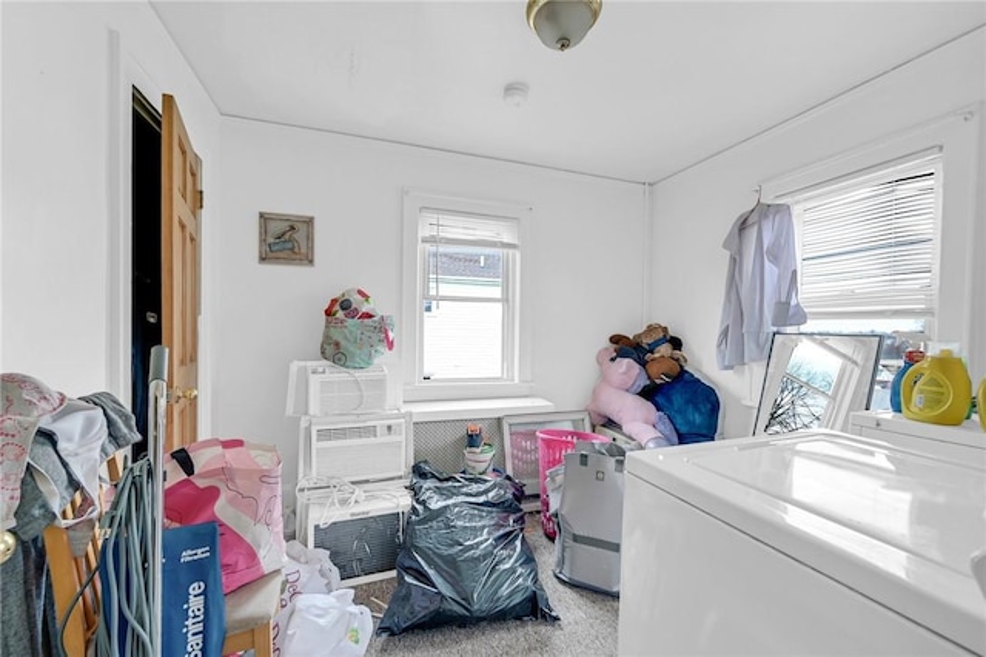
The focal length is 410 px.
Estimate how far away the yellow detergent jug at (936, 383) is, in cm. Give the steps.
Edge pixels: (943, 348), (943, 425)
Physical span ≈ 24.0 cm
Apparent span = 425 - 348 = 77 px
Depth = focal length × physical span / apparent span = 410 × 24.0 / 77 = 127.8 cm
